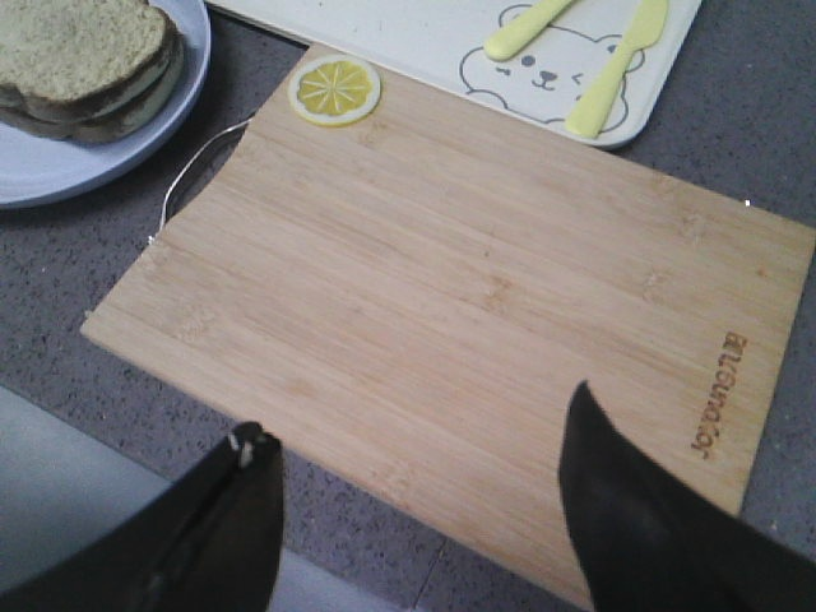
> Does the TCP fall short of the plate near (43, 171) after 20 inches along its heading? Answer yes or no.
no
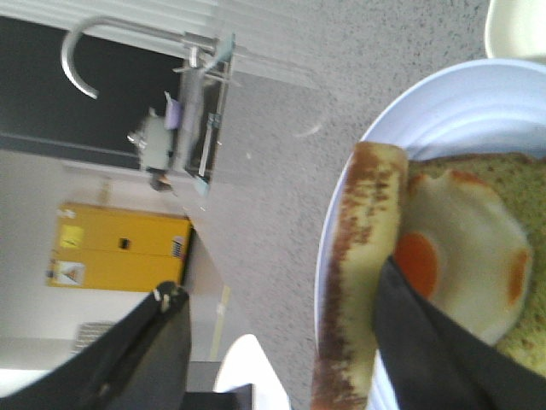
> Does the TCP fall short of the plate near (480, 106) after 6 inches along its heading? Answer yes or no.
no
